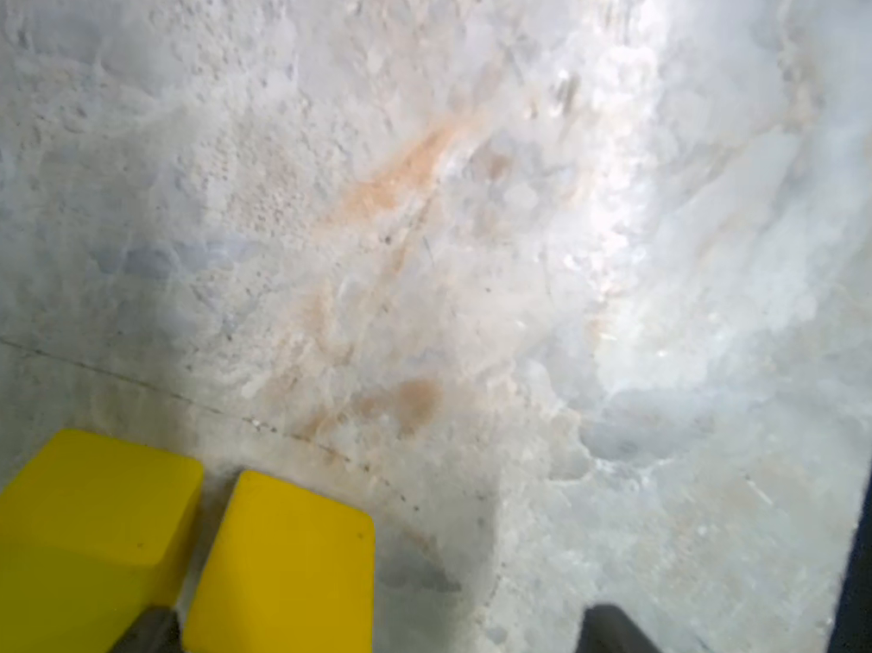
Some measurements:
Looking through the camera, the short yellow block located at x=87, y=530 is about 95 mm away.
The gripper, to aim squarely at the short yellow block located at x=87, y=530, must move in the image up.
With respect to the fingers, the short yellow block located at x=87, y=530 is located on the left.
